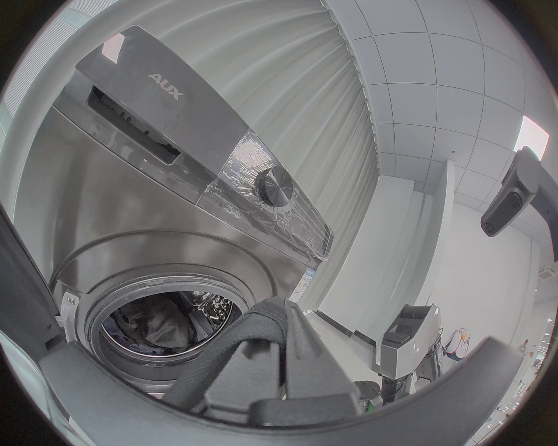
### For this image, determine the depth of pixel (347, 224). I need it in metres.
About 2.00 meters from the camera.

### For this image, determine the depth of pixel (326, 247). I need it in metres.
About 0.40 meters from the camera.

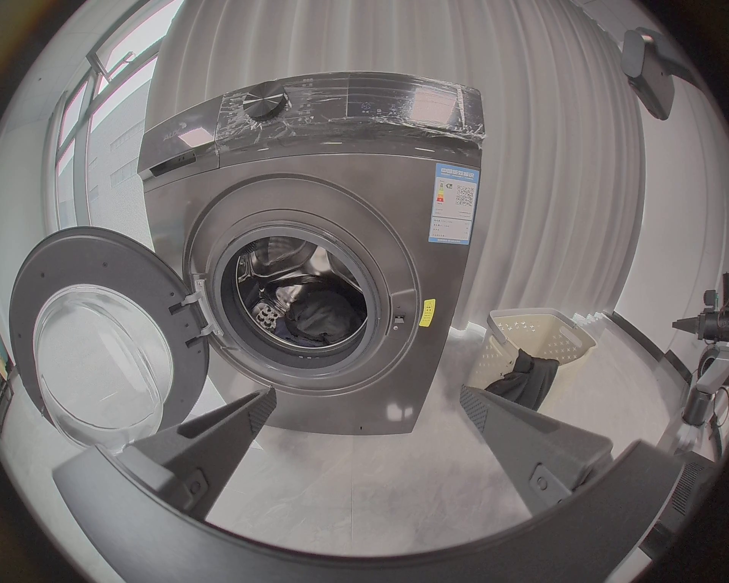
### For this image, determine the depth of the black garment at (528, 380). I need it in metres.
About 0.36 meters from the camera.

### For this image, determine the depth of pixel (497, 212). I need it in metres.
About 0.73 meters from the camera.

